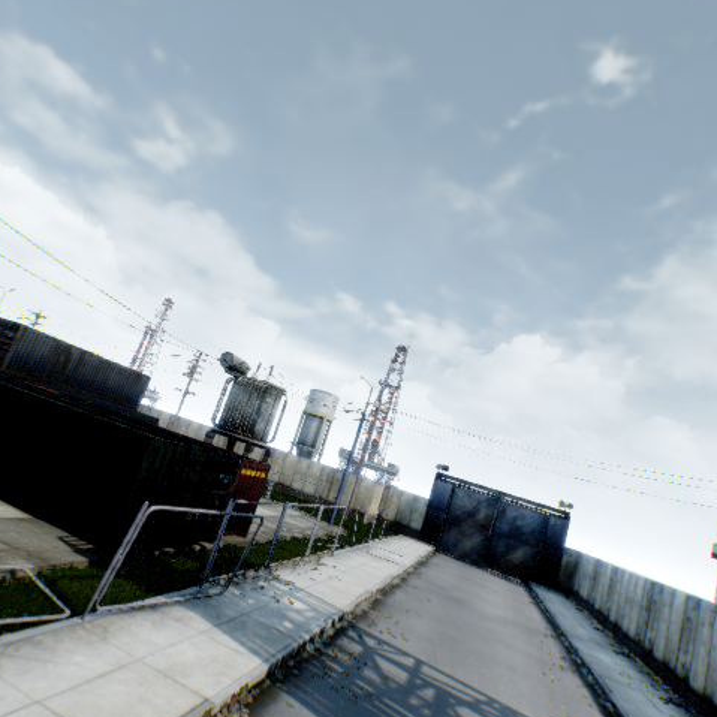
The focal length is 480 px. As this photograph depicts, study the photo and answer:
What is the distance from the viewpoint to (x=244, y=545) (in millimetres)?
18149

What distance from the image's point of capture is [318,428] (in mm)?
62560

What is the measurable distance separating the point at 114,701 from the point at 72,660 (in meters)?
1.08

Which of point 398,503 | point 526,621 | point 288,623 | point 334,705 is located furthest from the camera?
point 398,503

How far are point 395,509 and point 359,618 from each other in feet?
97.2

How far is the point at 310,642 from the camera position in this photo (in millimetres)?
10800

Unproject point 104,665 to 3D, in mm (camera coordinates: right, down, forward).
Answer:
(-3766, 4557, 6782)

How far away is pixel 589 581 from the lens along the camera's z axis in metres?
32.9

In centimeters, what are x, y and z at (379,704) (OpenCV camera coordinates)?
(38, 666, 907)

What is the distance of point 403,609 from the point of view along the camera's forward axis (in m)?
16.8

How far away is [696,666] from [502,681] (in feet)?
27.2

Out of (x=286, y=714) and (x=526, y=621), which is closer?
(x=286, y=714)

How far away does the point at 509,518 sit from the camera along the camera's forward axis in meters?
40.7

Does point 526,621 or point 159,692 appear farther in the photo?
point 526,621

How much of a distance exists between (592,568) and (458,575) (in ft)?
32.8

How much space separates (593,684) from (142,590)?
1442 centimetres

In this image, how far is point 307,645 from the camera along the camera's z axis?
417 inches

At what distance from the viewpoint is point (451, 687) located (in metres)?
11.2

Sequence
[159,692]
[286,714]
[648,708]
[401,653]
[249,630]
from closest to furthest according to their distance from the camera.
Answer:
[159,692]
[286,714]
[249,630]
[401,653]
[648,708]

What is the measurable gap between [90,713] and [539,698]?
11.5 metres

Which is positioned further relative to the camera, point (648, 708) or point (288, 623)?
point (648, 708)

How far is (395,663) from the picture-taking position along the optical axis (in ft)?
37.6

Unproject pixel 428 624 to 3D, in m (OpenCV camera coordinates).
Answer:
(2.30, 8.99, 16.00)
